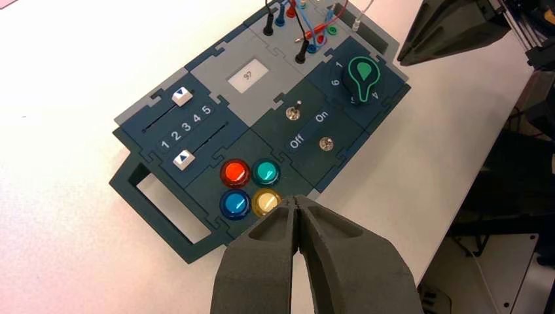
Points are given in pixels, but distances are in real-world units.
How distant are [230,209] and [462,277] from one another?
1.967 ft

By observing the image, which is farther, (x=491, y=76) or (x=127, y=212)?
(x=491, y=76)

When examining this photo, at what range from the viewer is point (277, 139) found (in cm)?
33.2

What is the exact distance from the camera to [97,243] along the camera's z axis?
34.6 cm

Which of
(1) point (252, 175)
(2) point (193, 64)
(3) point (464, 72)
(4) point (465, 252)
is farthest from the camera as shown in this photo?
(4) point (465, 252)

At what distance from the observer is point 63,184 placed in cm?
35.6

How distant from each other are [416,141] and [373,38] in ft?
0.60

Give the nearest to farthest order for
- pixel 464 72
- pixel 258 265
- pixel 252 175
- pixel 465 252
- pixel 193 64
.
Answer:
1. pixel 258 265
2. pixel 252 175
3. pixel 193 64
4. pixel 464 72
5. pixel 465 252

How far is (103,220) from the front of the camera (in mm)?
353

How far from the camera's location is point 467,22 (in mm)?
216

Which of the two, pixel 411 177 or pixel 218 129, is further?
pixel 411 177

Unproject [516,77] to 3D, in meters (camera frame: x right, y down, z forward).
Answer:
(0.461, -0.155, 0.538)

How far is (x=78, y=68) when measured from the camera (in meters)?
0.40

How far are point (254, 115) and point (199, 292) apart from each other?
22.8 cm

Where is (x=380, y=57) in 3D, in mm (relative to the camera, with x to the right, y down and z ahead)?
(144, -139, 391)

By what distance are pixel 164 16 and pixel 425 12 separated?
14.78 inches

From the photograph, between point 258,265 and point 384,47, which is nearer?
point 258,265

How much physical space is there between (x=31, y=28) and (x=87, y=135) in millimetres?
185

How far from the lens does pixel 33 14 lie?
0.41 metres

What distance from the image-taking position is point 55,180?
1.170 feet

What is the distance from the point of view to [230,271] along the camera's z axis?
0.07m

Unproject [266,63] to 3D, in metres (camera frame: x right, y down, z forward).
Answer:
(-0.013, -0.120, 0.360)

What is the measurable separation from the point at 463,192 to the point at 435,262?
0.34 m
